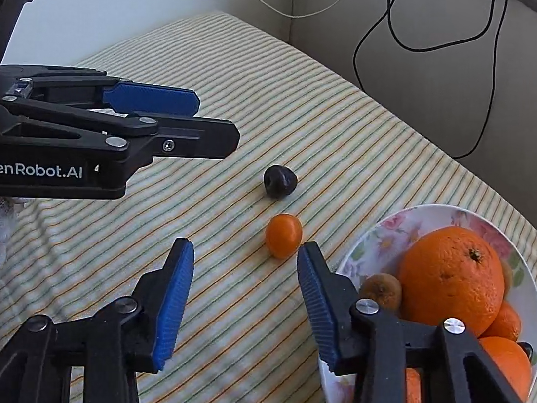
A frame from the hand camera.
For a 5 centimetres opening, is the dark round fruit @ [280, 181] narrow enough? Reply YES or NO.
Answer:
YES
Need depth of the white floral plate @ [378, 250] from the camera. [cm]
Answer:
I'd say 17.1 centimetres.
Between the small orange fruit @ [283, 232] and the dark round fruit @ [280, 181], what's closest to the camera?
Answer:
The small orange fruit is closer to the camera.
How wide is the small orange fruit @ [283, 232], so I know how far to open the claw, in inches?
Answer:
Somewhere near 0.9 inches.
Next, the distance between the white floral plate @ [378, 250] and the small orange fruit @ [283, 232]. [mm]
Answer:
About 62 millimetres, straight-line.
